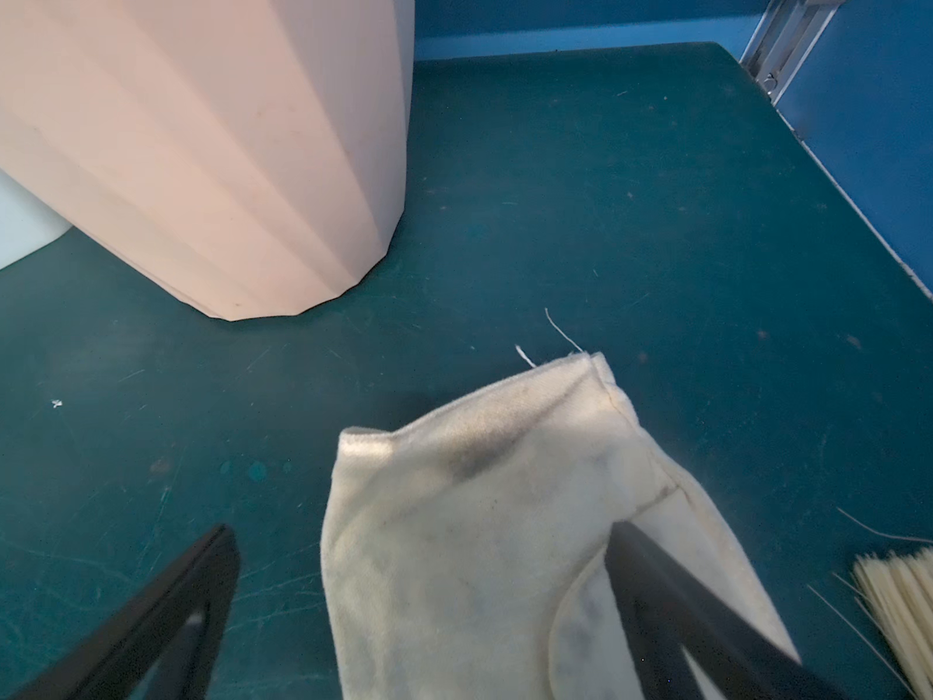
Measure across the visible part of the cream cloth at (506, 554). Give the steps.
Real span ~ 14.8 cm
Opposite edges: (327, 604), (710, 498)
Span in pixels = sqrt((710 - 327)**2 + (604 - 498)**2) = 397 px
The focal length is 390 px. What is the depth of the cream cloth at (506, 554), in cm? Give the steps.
Depth = focal length * real span / span in pixels = 390 * 14.8 / 397 = 14.5 cm
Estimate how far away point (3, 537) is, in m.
0.165
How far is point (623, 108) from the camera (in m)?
0.301
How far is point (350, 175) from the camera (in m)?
0.161
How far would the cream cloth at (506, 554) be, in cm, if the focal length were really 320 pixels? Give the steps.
Depth = focal length * real span / span in pixels = 320 * 14.8 / 397 = 11.9 cm
